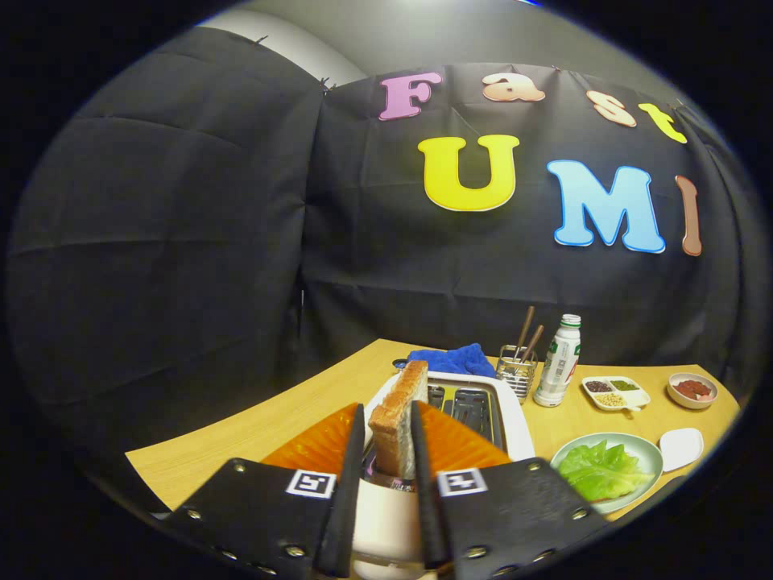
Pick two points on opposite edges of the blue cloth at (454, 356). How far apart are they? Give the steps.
True size ≈ 16.4 cm
Endpoints: (411, 351), (488, 361)
Size in the image = √((488 - 411)² + (361 - 351)²) = 78 px
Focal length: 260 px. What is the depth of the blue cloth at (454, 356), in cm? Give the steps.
Distance from the camera = focal length × true size / size in the image = 260 × 16.4 / 78 = 54.7 cm
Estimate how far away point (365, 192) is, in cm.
84.7
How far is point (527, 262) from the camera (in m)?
0.651
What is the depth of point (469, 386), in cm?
22.9
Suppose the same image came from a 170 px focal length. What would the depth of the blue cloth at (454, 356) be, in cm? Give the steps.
Distance from the camera = focal length × true size / size in the image = 170 × 16.4 / 78 = 35.7 cm
